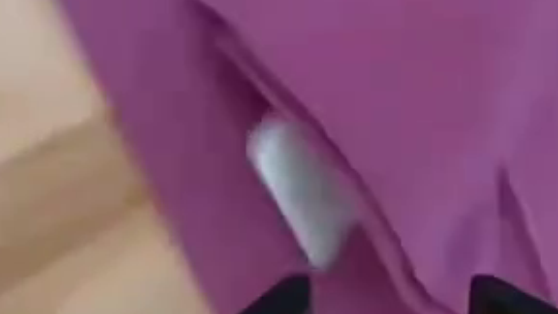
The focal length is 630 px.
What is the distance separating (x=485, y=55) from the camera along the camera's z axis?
0.696ft

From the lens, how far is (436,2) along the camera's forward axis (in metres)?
0.209

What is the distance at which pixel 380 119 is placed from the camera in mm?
194

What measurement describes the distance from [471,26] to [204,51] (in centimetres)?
9.3

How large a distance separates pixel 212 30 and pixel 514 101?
0.109 metres

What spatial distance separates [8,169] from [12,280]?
0.029 meters

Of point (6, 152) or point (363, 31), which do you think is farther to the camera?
point (363, 31)

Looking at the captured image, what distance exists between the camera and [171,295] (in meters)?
0.182

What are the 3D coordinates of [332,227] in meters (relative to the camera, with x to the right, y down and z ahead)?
(0.017, 0.022, 0.195)

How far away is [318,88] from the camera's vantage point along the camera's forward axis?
189 mm

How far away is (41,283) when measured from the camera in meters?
0.170

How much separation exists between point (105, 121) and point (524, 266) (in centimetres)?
15.5

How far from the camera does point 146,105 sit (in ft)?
0.586

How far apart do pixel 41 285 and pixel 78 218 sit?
2.0 centimetres

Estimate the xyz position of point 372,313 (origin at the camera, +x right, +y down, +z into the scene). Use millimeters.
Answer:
(31, 51, 201)

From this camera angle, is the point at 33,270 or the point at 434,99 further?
the point at 434,99

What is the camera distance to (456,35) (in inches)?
8.24

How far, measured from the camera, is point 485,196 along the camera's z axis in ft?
0.691

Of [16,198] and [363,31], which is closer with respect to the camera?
[16,198]

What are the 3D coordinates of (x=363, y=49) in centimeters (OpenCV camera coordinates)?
(2.7, -3.3, 19.6)
